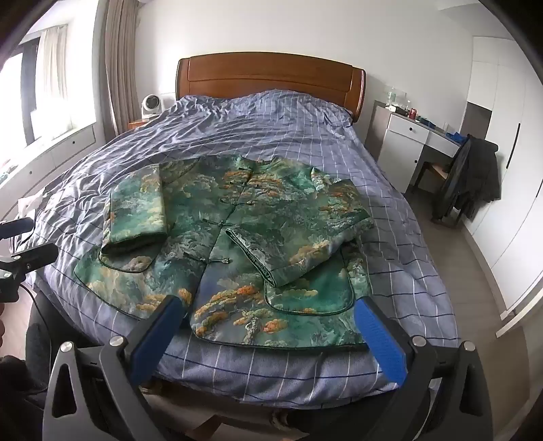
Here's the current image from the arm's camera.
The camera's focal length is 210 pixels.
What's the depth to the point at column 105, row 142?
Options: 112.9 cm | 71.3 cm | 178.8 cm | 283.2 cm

178.8 cm

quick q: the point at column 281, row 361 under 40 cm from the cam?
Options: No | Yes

Yes

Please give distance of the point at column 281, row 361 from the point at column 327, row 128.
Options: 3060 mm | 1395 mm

1395 mm

